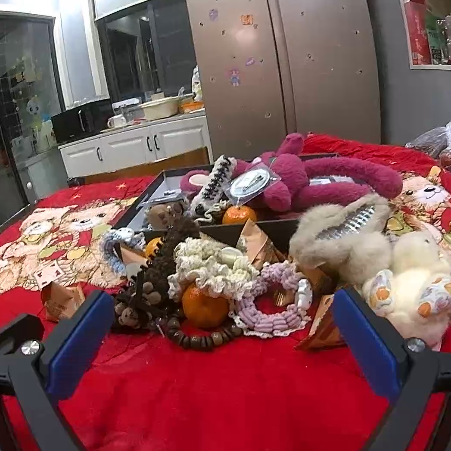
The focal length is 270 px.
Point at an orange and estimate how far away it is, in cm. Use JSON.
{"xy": [205, 312], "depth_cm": 18.7}
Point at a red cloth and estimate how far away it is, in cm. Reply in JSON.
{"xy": [258, 411], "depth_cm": 12.8}
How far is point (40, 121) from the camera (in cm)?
175.8
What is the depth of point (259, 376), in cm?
15.1
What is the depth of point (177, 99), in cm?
182.2
